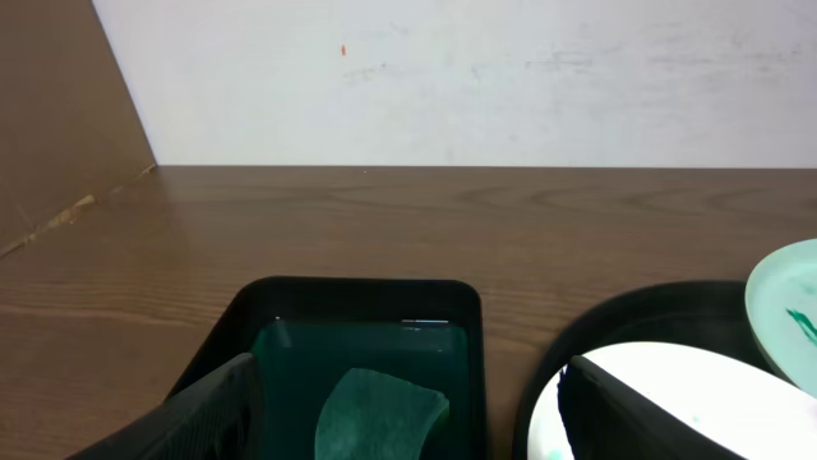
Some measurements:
Prompt: I want to know the distance between the gripper fingertips and the black tray at x=691, y=312. (in millimeters) Number only.
Response: 320

Prompt: Give me the in-plane correction for aiming the gripper at the green sponge. (in millimeters)
Response: 17 to the left, then 125 down

Prompt: how much further forward from the gripper tips to the green sponge
(in millimeters) Number only.
Response: 95

